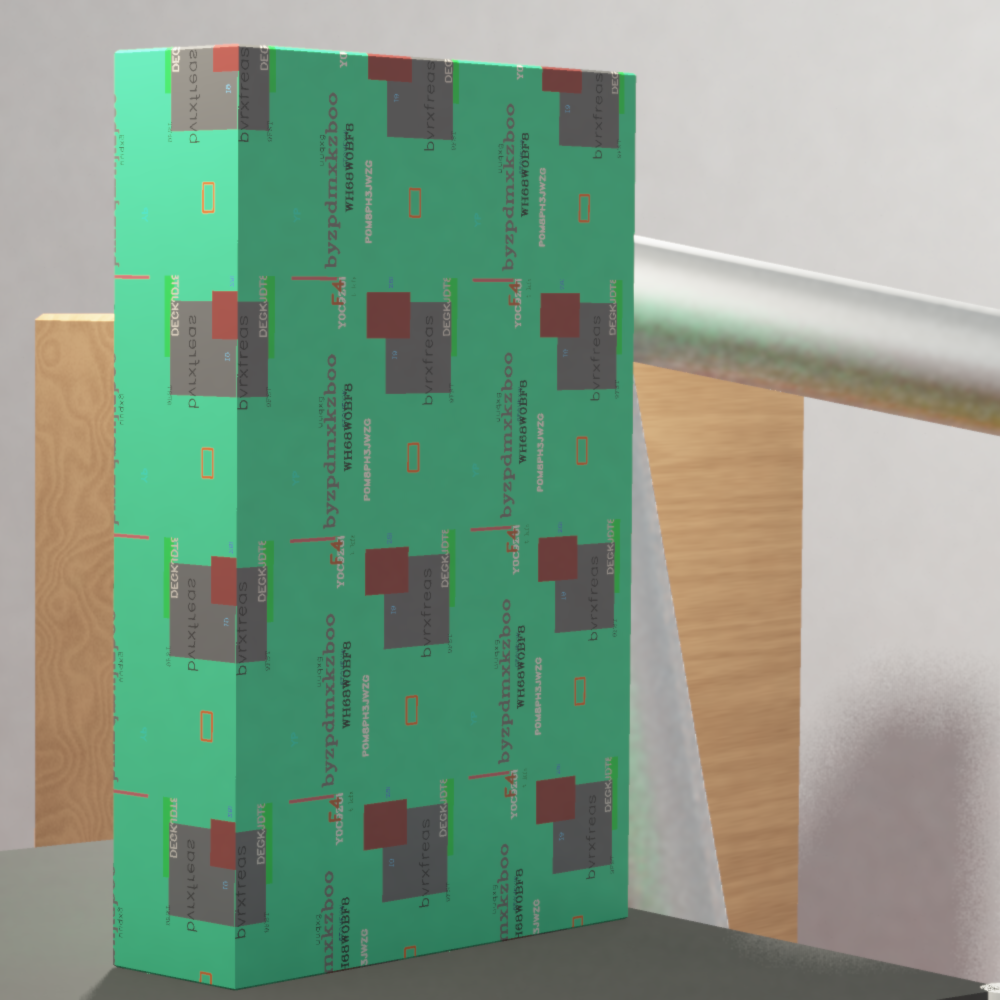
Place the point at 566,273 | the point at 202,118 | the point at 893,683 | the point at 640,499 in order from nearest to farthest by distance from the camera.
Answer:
1. the point at 202,118
2. the point at 566,273
3. the point at 640,499
4. the point at 893,683

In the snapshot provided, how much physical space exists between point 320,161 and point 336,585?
0.443ft

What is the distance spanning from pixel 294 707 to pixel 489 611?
0.307ft

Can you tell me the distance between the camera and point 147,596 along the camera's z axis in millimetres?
1168

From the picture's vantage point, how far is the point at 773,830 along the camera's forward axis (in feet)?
10.137

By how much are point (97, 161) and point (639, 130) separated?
833 mm

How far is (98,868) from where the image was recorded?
54.58 inches

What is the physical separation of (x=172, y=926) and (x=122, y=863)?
1.17 inches

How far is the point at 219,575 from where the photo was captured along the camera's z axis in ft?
3.754

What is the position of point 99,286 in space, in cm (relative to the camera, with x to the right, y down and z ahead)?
(-50.6, -27.0, 462.7)

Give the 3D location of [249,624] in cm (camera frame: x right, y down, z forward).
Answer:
(-7.8, 3.9, 114.4)

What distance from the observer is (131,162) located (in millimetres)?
1165

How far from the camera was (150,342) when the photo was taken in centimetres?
116.2

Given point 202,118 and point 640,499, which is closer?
point 202,118

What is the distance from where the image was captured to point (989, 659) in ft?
12.718

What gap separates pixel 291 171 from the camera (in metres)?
1.148

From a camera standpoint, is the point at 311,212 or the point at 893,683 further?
the point at 893,683

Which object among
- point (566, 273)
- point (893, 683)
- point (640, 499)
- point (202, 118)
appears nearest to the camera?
point (202, 118)

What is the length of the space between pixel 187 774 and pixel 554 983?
13.4cm

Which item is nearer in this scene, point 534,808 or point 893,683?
point 534,808

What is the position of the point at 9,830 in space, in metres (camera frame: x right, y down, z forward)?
(-0.638, 0.430, 4.763)

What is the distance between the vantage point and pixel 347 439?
46.14 inches

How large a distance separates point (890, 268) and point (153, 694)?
9.283ft
